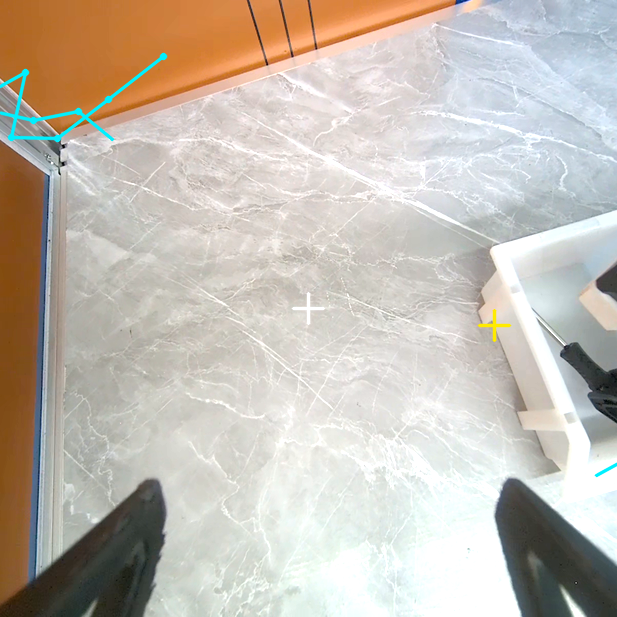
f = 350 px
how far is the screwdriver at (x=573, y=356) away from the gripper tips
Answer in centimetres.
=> Approximately 25.8 cm
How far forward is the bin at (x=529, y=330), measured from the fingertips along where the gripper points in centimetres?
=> Approximately 15.4 cm
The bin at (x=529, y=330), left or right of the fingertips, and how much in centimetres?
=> 14.1 cm to the right
